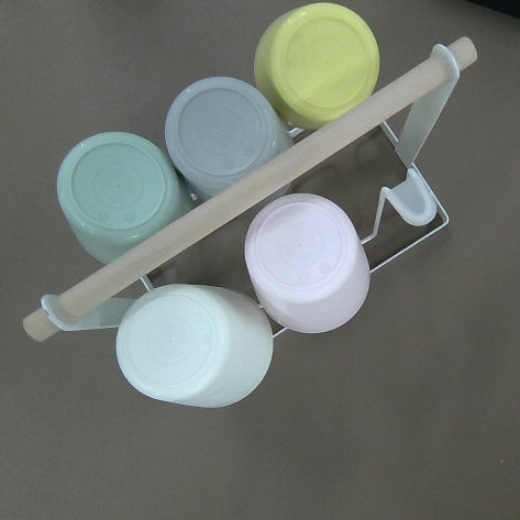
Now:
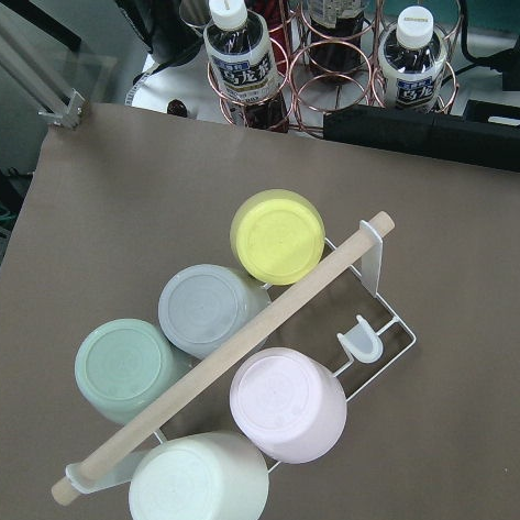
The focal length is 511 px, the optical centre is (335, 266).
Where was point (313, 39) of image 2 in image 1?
out of view
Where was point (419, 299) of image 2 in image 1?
[458, 177]
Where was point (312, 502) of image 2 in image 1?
[311, 378]
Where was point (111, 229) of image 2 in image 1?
[107, 43]
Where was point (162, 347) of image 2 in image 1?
[166, 174]
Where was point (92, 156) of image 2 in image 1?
out of view
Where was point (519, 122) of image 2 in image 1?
out of view
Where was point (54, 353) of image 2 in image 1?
[33, 181]
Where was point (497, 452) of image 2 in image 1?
[515, 352]
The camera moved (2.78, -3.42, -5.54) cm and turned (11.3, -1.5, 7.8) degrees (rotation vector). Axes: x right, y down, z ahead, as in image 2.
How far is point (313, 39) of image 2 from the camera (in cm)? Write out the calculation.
Same point in image 1: out of view, so can't triangulate
Depth by eye ≈ 57.2 cm
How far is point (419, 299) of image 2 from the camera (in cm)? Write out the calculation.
Same point in image 1: (458, 177)
Lens distortion: small
Corrected for the turn = (458, 177) rotated by (-11.3, 1.5, -7.8) degrees = (464, 262)
Shift in x = 464 - 419 = 45 px
Pixels from centre = 464 - 335 = 129 px
Depth = (focal length × move right - pixels from centre × move ahead) / shift = (511 × 2.78 - 129 × (-5.54)) / 45 = (1420.58 - (-714.66)) / 45 = 2135.24 / 45 = 47.4 cm
